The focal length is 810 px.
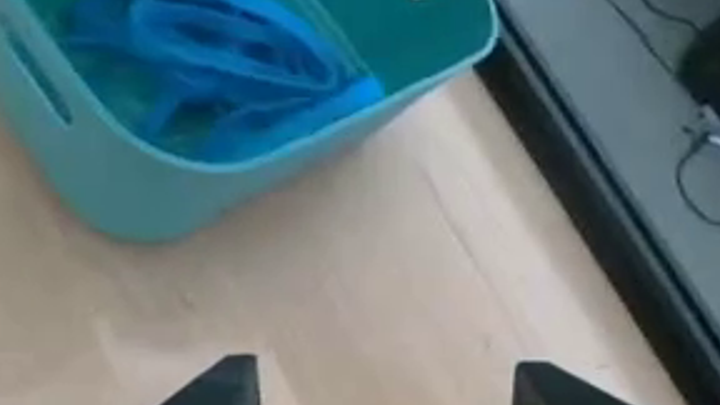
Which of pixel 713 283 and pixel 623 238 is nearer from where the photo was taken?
pixel 623 238

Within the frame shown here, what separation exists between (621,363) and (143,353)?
0.19 meters

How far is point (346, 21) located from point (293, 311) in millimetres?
120

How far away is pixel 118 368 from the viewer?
21.1cm

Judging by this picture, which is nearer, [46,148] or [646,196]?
[46,148]

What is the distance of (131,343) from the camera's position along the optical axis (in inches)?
8.51

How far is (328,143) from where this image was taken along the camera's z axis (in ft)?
0.76

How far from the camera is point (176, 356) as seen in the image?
0.727 ft

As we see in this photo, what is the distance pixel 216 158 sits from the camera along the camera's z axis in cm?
25.4

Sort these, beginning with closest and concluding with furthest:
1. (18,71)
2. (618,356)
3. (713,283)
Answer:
(18,71), (618,356), (713,283)

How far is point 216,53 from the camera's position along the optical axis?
258mm

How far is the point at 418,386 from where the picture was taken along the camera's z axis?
260 millimetres

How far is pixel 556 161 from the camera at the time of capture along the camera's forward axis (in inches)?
13.42

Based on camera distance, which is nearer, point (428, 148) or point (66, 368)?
point (66, 368)

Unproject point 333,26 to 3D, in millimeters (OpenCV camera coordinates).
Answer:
(-10, -67, 312)

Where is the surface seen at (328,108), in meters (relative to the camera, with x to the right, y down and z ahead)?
(-0.011, -0.032, 0.281)

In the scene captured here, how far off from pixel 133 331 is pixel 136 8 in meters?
0.10

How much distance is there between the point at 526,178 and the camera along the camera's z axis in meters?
0.34

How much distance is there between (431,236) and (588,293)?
0.248 feet

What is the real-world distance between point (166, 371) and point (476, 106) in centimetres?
18.6

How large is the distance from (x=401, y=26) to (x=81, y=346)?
0.534ft

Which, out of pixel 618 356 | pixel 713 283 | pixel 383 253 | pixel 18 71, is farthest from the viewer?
pixel 713 283

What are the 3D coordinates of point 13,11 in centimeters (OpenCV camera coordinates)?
(-8.0, -4.4, 18.4)
